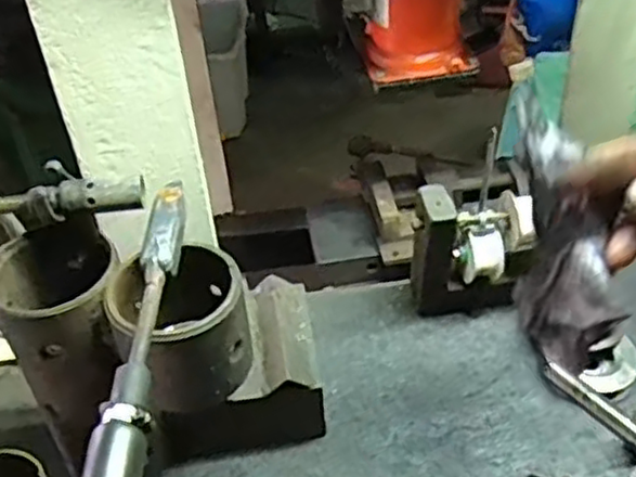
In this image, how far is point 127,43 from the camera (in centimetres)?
71.4

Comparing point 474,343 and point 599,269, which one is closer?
point 599,269

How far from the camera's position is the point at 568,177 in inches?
17.16

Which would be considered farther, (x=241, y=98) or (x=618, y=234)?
(x=241, y=98)

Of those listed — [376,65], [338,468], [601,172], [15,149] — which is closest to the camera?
[601,172]

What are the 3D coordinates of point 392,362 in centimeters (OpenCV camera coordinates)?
(7.0, 11.7, 72.5)

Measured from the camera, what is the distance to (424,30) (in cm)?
86.5

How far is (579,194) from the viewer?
0.435m

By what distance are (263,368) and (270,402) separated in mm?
30

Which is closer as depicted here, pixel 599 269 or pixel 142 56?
pixel 599 269

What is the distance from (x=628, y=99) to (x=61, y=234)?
0.931 metres

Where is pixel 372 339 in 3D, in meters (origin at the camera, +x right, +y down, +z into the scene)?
(0.052, 0.098, 0.742)

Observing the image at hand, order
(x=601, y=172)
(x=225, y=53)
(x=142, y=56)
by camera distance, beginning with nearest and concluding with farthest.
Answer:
1. (x=601, y=172)
2. (x=142, y=56)
3. (x=225, y=53)

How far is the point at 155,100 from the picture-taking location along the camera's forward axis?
29.89 inches

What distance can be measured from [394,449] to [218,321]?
0.258m

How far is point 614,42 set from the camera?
1.115 metres

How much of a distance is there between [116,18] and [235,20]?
1.751 metres

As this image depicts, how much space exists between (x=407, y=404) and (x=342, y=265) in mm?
389

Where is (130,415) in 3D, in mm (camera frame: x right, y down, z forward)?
(-101, 95, 410)

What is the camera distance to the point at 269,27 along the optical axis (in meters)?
2.642

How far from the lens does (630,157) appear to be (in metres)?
0.413

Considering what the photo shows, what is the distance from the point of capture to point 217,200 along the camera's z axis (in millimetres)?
1204

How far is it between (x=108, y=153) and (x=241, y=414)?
327 millimetres
